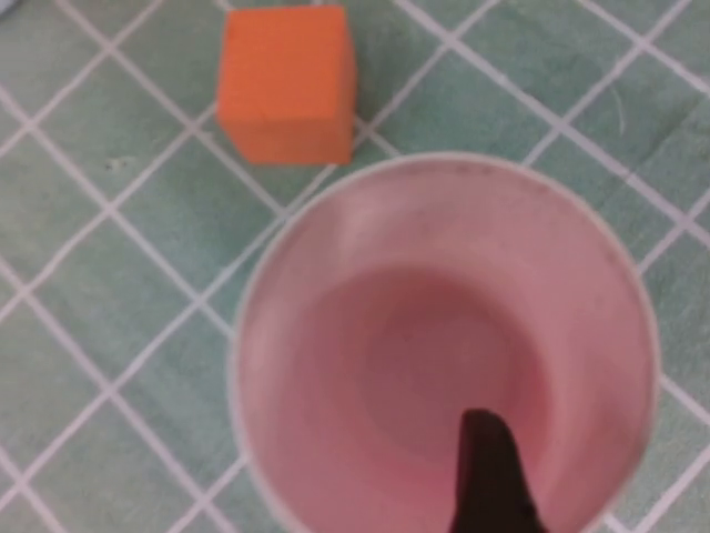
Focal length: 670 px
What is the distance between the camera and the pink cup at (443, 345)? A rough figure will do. 20 cm
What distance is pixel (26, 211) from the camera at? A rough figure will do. 25 cm
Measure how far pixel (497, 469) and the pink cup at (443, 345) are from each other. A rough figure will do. 11 cm
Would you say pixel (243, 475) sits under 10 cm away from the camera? no
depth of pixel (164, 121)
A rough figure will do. 25 cm
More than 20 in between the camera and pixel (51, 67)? no
